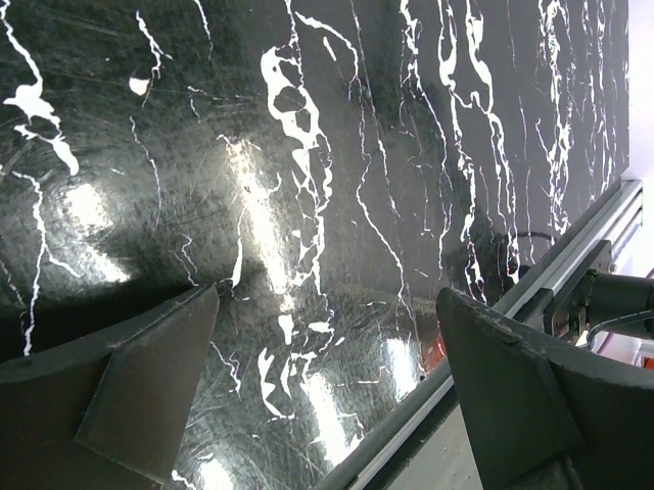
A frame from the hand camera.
The depth of the spot at (179, 436) is 12 centimetres.
The spot at (436, 430) and the spot at (320, 276) differ in depth, and the closer of them is the spot at (320, 276).
From the lens, the spot at (162, 194) is about 14 centimetres away.
Weighing the spot at (112, 141) against the spot at (561, 45) for camera distance, the nearer is the spot at (112, 141).
A straight line from the spot at (320, 276) to the spot at (561, 45) would be 34 centimetres long.
From the lens, the spot at (342, 430) is about 21 centimetres away.
The straight-line distance between the spot at (179, 436) and the spot at (436, 430) is 20 centimetres.
